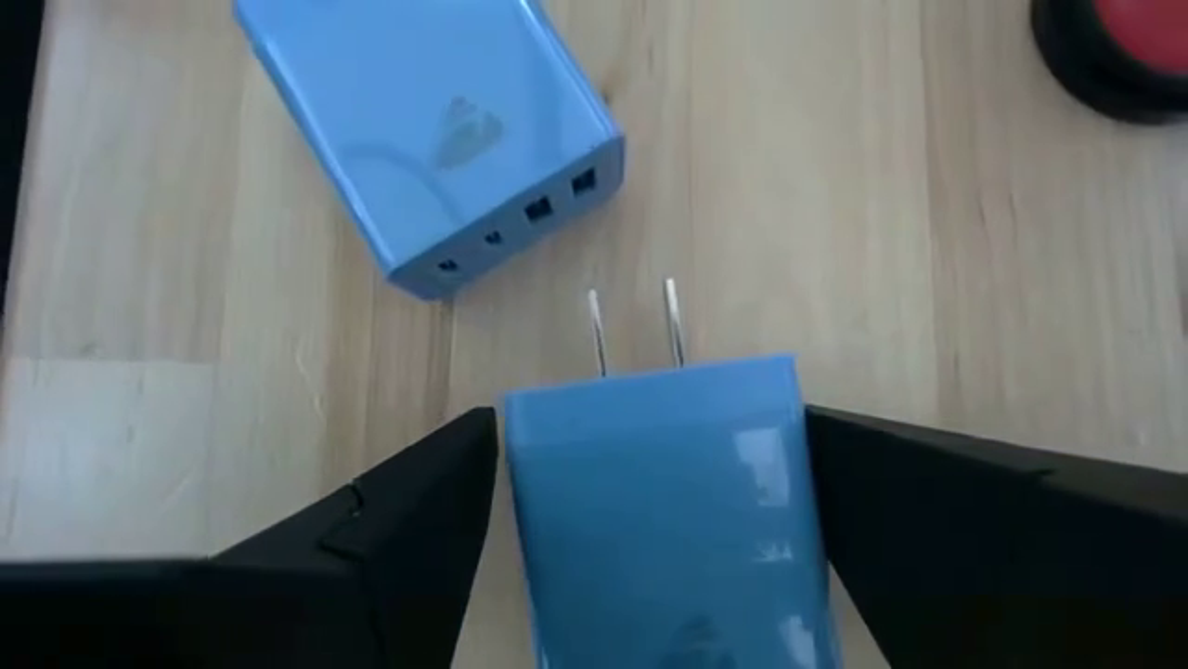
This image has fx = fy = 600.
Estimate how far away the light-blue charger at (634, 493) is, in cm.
9.1
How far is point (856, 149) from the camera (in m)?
0.120
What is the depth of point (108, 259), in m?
0.123
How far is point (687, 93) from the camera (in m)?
0.122
